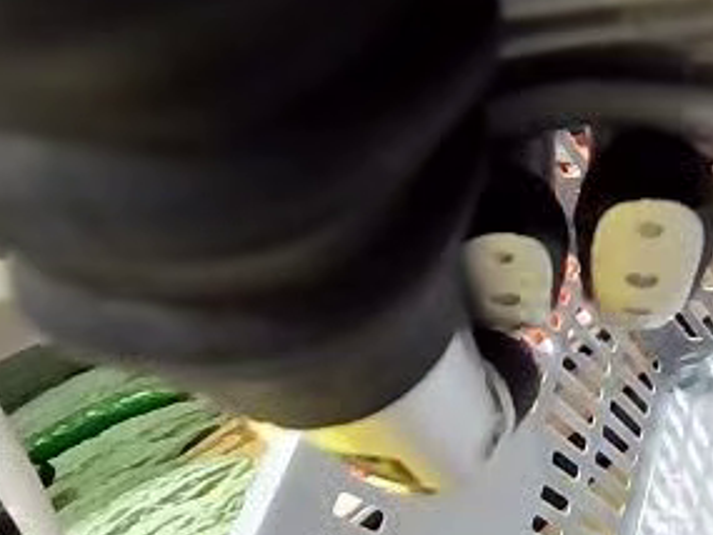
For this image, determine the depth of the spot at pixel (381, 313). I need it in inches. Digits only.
3.0
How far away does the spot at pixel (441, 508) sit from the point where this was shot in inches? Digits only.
9.2
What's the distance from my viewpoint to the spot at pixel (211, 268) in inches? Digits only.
2.7
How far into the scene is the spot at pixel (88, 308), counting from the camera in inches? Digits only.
3.1
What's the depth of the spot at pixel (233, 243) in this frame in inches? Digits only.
2.6
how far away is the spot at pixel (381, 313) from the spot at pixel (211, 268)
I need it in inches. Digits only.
0.7
